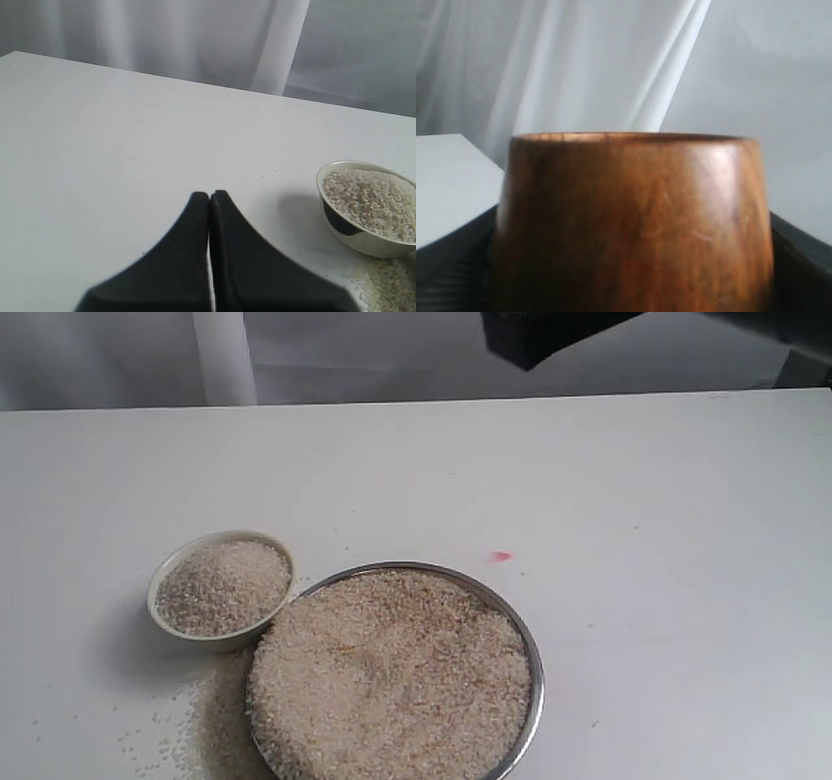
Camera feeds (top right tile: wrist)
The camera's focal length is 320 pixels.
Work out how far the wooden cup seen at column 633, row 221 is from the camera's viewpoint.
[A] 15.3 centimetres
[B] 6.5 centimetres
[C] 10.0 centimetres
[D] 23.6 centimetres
[B]
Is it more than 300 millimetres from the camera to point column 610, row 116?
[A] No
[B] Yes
[B]
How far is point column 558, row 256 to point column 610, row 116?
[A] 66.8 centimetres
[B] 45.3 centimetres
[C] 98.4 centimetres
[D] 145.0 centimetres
[A]
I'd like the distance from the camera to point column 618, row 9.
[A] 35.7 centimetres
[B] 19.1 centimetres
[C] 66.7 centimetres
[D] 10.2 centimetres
[C]
